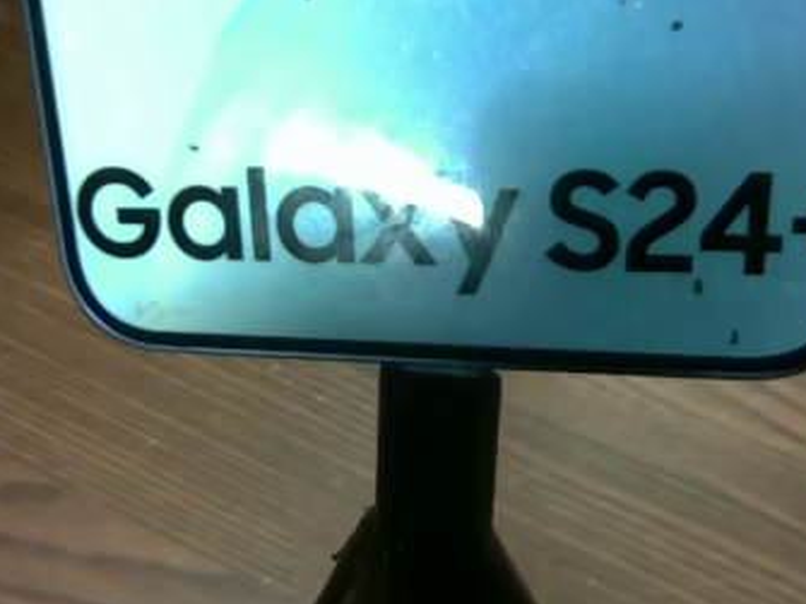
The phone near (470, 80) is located 5.9 cm from the end effector's fingertips.
